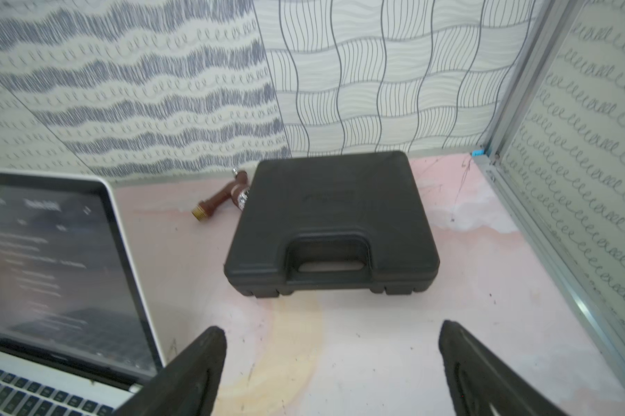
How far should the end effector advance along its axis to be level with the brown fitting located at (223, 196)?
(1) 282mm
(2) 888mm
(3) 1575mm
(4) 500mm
1
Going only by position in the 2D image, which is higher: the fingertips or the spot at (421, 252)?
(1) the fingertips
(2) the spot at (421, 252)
2
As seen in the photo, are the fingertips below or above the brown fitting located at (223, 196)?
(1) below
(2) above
1
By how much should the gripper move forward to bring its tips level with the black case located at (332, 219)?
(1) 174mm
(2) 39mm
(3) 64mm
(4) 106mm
1
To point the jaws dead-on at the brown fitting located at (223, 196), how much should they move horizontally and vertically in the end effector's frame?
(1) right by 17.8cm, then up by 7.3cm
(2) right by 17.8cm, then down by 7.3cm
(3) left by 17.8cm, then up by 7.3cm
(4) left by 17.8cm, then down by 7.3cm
4
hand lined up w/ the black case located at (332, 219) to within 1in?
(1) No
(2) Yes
1
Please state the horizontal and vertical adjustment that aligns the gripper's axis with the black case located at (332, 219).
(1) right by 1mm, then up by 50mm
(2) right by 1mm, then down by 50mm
2
